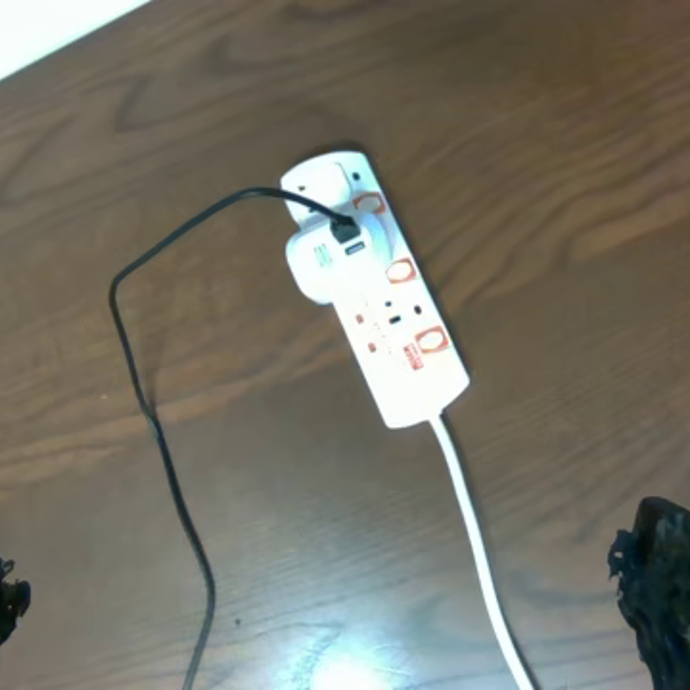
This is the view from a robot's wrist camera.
the narrow white power strip at 351,261 separation from fingertips: 33.7 centimeters
